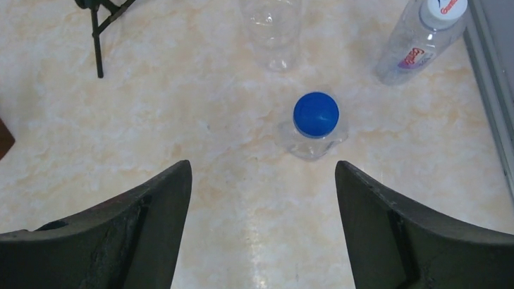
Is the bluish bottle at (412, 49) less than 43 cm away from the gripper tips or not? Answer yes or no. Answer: yes
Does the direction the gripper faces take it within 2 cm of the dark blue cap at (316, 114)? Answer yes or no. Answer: no
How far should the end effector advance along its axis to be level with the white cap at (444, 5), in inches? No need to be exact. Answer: The forward offset of the white cap at (444, 5) from the gripper's fingertips along the gripper's pointing direction is 6 in.
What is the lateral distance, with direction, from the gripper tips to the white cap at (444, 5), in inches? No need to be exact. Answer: The arm's lateral step to align the jaws with the white cap at (444, 5) is 6 in to the right.
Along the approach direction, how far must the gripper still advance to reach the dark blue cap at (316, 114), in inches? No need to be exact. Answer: To be level with the dark blue cap at (316, 114), the gripper must still advance 2 in.
